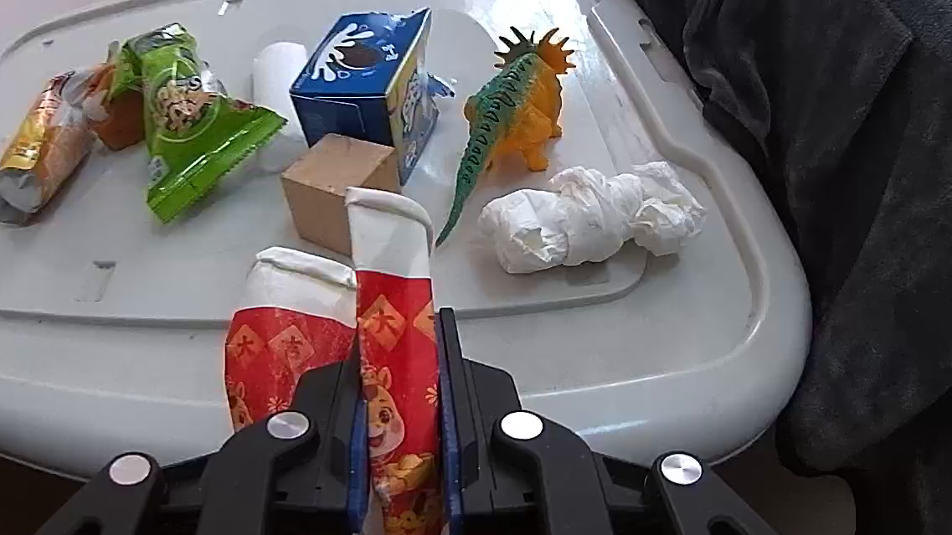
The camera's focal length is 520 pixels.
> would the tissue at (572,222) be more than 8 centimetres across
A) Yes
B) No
B) No
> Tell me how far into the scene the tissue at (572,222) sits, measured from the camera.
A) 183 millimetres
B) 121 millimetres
A) 183 millimetres
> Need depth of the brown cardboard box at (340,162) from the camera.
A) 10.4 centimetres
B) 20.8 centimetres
B) 20.8 centimetres
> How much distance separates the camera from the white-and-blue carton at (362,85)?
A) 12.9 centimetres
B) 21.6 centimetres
B) 21.6 centimetres
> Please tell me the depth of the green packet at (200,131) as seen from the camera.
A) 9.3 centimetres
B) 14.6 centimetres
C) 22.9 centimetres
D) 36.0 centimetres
C) 22.9 centimetres
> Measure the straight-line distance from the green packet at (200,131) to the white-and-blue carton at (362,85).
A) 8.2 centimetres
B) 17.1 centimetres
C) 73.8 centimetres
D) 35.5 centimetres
A) 8.2 centimetres
